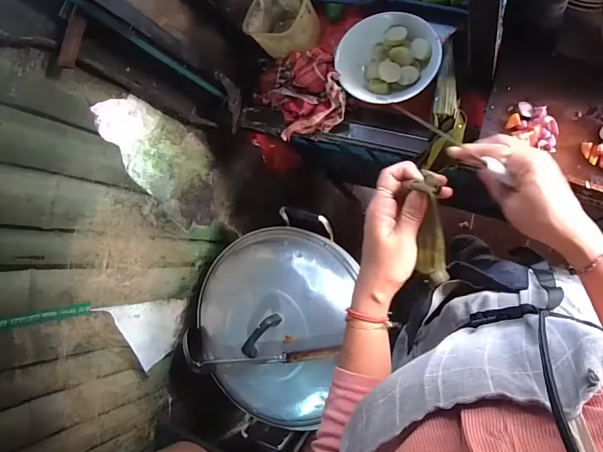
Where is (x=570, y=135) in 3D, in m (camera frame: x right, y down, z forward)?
(0.349, -0.131, 0.444)

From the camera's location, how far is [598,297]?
28.0 centimetres

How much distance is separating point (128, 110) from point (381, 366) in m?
0.492

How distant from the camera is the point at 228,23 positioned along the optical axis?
578 millimetres

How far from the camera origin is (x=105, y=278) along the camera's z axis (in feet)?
1.947

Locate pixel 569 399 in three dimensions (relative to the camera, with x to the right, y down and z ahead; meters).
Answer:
(0.143, 0.097, 0.171)

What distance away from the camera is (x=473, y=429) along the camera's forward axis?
183mm

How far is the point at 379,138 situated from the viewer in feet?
1.927

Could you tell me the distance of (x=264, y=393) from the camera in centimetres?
69.8

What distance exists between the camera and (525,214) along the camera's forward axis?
1.025 feet

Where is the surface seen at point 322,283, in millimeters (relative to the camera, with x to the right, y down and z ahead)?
(33, 93, 656)

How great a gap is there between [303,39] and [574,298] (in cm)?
53.8

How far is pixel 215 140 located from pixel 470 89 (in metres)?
0.456

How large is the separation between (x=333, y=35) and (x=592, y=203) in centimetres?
50.0

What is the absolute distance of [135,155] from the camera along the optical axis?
589 mm

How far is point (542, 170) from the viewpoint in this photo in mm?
311

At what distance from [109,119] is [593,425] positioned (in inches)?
24.79
